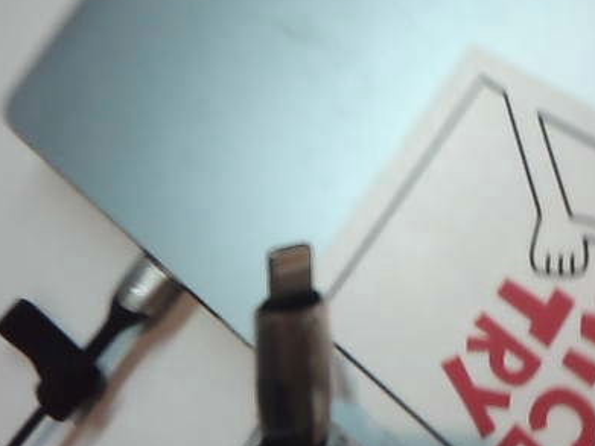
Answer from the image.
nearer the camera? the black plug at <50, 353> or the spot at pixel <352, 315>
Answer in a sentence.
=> In the comparison between the black plug at <50, 353> and the spot at pixel <352, 315>, the closer to the camera is the spot at pixel <352, 315>.
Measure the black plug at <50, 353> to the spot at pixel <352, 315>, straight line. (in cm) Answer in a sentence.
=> The actual distance between the black plug at <50, 353> and the spot at pixel <352, 315> is close to 10.7 cm.
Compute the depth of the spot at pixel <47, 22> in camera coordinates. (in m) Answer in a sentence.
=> From where the picture was taken, the spot at pixel <47, 22> is about 0.278 m away.
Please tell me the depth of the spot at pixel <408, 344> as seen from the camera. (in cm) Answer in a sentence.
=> From the lens, the spot at pixel <408, 344> is about 16.6 cm away.
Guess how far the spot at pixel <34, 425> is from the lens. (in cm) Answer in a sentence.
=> The spot at pixel <34, 425> lies at roughly 22.5 cm from the camera.
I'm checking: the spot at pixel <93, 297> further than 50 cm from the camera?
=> No.
